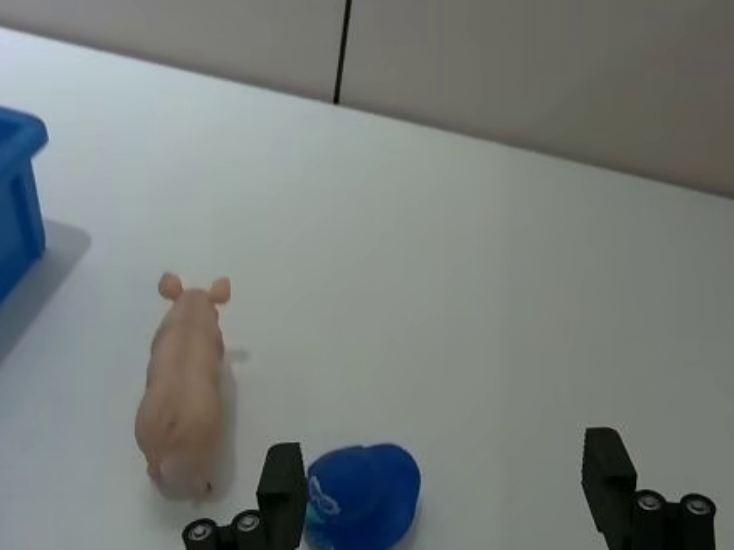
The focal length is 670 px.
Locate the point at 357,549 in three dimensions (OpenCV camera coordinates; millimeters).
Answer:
(-3, 103, 247)

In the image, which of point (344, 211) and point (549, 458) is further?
point (344, 211)

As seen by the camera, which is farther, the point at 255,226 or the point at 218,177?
the point at 218,177

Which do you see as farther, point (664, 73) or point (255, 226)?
point (664, 73)

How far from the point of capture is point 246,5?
52.1 cm

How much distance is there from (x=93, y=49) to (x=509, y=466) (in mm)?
475

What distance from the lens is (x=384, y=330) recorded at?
36.3 centimetres

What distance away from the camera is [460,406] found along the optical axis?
32.9 cm

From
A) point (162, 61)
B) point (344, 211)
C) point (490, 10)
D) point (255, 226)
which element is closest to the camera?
point (255, 226)

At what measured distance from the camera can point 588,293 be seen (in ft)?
1.36

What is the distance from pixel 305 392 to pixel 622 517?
0.20 metres

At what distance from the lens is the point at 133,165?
1.457 feet

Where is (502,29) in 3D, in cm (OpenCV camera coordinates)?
(10.2, -18.6, 49.6)

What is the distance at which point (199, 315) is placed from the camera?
0.29m

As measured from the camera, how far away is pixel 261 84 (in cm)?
56.0

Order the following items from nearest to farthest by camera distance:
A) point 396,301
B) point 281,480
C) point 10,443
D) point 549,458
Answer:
point 281,480, point 10,443, point 549,458, point 396,301

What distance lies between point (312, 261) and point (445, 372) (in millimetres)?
108

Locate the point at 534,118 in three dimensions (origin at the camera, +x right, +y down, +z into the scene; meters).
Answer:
(0.137, -0.128, 0.536)

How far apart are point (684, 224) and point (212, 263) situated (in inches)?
13.95

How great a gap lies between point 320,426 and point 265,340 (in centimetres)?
6.0

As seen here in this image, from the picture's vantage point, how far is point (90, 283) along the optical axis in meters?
0.36

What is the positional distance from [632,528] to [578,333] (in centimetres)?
25.3

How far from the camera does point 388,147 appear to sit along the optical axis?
1.685 ft
